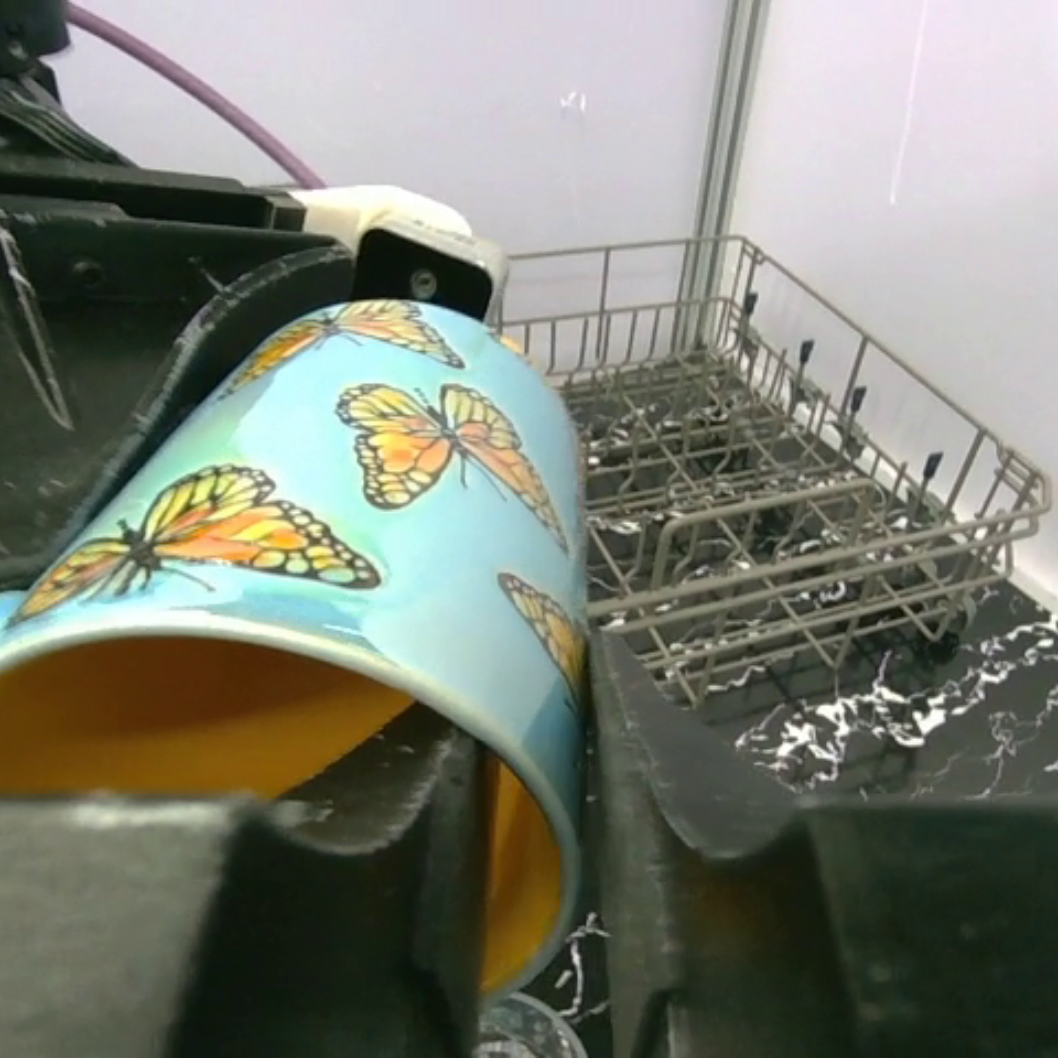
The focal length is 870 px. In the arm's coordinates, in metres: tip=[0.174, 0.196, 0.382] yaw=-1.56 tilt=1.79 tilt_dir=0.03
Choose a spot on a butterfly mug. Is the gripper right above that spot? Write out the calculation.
Butterfly mug: pixel (349, 545)
Where the gripper would land: (540, 650)
Gap right in the image: about -0.026 m
Gap up in the image: about -0.020 m, after correcting for the viewing angle (in raw pixels, the point is above the landing spot)
Image right, in the arm's axes = (cos(yaw), sin(yaw)) = (cos(-1.56), sin(-1.56)) = (0.011, -1.000)
Image up, in the arm's axes = (-sin(yaw), cos(yaw)) = (1.000, 0.011)
Move = gap right * image right + gap up * image up = -0.026 * (0.011, -1.000) + (-0.020) * (1.000, 0.011) = (-0.020, 0.026) m
Target = tip + move = (0.174, 0.196) + (-0.020, 0.026) = (0.154, 0.222) m
Distance to move = sqrt((-0.020)^2 + 0.026^2) = 0.033 m
Lined up (within 0.02 m)? 0.033 >= 0.02, so no
